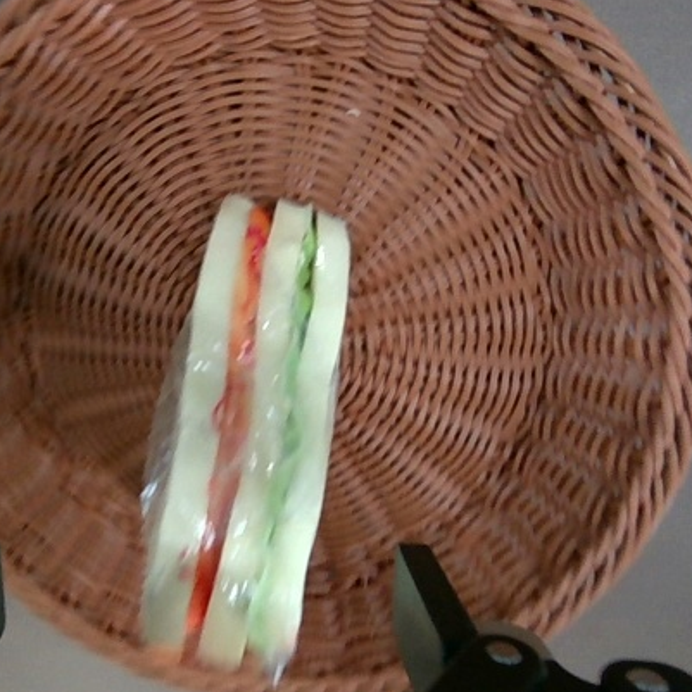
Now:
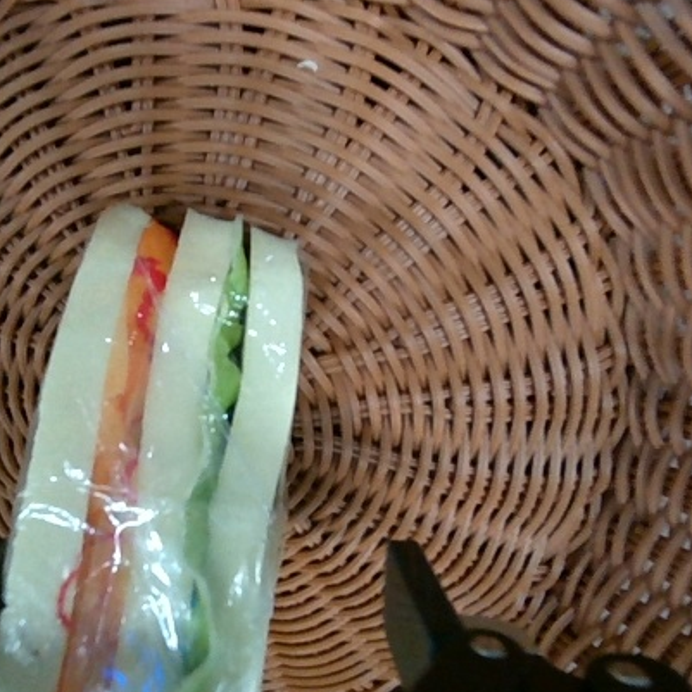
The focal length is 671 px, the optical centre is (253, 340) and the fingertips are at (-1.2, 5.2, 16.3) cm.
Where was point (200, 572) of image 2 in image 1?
[292, 402]
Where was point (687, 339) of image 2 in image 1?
[584, 287]
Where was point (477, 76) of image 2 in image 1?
[457, 123]
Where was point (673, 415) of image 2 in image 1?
[578, 340]
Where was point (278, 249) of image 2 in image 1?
[334, 226]
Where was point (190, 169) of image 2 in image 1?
[277, 175]
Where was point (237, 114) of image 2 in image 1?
[308, 141]
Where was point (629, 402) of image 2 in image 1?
[553, 334]
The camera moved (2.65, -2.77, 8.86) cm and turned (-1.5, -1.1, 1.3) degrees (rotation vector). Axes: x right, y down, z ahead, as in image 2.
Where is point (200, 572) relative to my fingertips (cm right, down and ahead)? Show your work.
Match in image 1: (292, 402)
Lens distortion: small
Without the rotation = (292, 402) rotated by (1.5, 1.1, -1.3) degrees = (306, 383)
Disparity in y = 383 - 572 = -189 px
Pixels from centre = 383 - 340 = 43 px
Depth = (focal length * move down - pixels from centre * move ahead) / disparity = (671 * (-2.77) - 43 * 8.86) / (-189) = (-1858.67 - 380.98) / (-189) = -2239.65 / (-189) = 11.8 cm
Right of the camera = (x - centre x) * depth / focal length = (200 - 253) * 11.8 / 671 = -0.9 cm
Down from the camera = (y - centre y) * depth / focal length = (572 - 340) * 11.8 / 671 = 4.1 cm
From the fingertips = (right, down, depth) - fingertips = (-0.9, 4.1, 11.8) - (-1.2, 5.2, 16.3) = (0.3, -1.1, -4.5) cm
Would the fingertips close on that exact spot? no
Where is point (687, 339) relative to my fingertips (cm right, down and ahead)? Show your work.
Match in image 1: (584, 287)
Lens distortion: small
Without the rotation = (584, 287) rotated by (1.5, 1.1, -1.3) degrees = (600, 261)
Disparity in x = 600 - 687 = -87 px
Pixels from centre = 600 - 253 = 347 px
Depth = (focal length * move right - pixels from centre * move ahead) / disparity = (671 * 2.65 - 347 * 8.86) / (-87) = (1778.15 - 3074.42) / (-87) = -1296.27 / (-87) = 14.9 cm
Right of the camera = (x - centre x) * depth / focal length = (687 - 253) * 14.9 / 671 = 9.6 cm
Down from the camera = (y - centre y) * depth / focal length = (339 - 340) * 14.9 / 671 = 0.0 cm
From the fingertips = (right, down, depth) - fingertips = (9.6, 0.0, 14.9) - (-1.2, 5.2, 16.3) = (10.8, -5.2, -1.4) cm
Would the fingertips close on that exact spot? no
